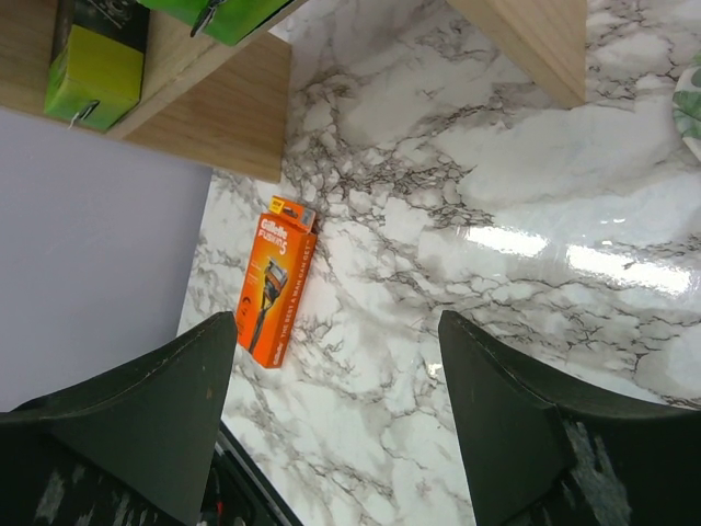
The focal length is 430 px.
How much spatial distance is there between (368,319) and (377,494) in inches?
6.63

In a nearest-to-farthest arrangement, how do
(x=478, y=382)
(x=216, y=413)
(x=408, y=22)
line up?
(x=478, y=382) → (x=216, y=413) → (x=408, y=22)

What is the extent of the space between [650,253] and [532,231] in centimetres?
7.9

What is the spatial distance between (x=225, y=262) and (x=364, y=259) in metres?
0.31

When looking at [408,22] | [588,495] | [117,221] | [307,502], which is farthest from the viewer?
[117,221]

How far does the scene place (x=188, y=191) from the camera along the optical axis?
30.17 inches

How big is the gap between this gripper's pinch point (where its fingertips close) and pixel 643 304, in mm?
226

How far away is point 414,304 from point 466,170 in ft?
0.42

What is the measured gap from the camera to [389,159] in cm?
44.3

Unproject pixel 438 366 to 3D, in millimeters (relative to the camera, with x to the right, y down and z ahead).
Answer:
(75, 89, 376)

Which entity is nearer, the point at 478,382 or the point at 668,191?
the point at 478,382

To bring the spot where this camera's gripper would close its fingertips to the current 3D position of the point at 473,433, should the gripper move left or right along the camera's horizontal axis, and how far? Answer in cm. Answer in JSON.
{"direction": "right", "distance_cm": 3.7}

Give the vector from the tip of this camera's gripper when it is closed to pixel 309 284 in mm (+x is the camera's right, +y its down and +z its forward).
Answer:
(-47, 3, 370)

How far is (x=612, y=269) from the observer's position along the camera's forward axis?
0.28 metres

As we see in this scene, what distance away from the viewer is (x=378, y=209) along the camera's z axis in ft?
1.47

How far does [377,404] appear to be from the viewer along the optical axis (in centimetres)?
42.3

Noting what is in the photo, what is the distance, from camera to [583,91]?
30.5cm

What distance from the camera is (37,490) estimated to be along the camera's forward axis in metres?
0.06

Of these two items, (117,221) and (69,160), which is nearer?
(69,160)

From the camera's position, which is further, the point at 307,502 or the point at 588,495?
the point at 307,502

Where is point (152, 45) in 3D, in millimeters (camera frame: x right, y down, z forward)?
(-168, -184, 356)

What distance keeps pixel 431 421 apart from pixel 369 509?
12.0cm

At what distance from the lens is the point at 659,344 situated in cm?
26.2

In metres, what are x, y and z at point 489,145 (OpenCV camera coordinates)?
(0.114, -0.101, 0.362)

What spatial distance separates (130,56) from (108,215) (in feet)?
1.33

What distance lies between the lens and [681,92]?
0.26 metres

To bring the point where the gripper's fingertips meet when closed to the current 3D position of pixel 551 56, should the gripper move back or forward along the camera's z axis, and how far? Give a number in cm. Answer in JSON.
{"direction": "forward", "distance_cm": 11.7}
